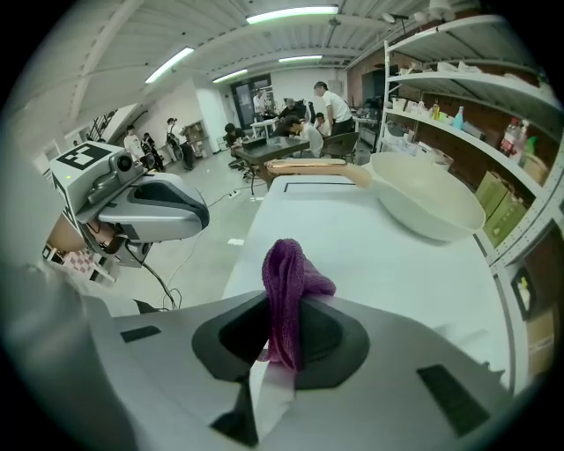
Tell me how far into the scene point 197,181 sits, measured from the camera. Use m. about 2.632 m
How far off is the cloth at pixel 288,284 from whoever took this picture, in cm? about 8.9 cm
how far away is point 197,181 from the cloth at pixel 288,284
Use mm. about 3346 mm
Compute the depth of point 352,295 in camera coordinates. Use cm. about 16.8 cm
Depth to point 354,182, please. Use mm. about 227 mm
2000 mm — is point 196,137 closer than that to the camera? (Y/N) N
